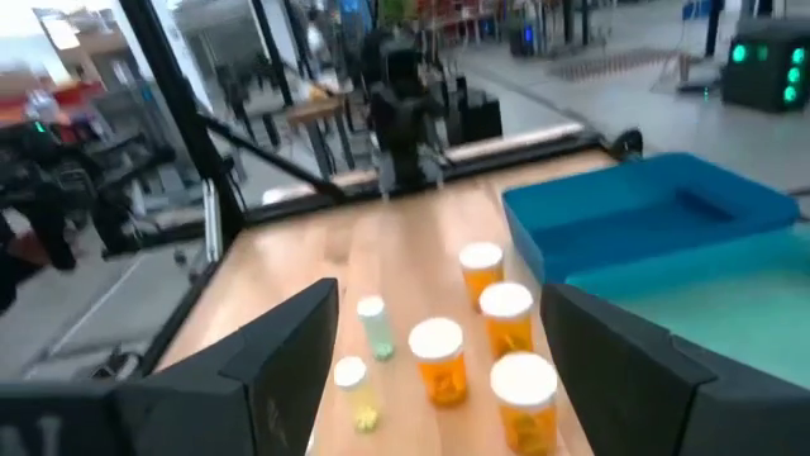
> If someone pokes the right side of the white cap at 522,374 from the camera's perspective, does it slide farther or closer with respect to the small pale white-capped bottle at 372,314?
Closer.
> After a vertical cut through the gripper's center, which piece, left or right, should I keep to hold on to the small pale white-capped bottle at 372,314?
Left.
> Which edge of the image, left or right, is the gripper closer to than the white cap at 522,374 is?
Left.
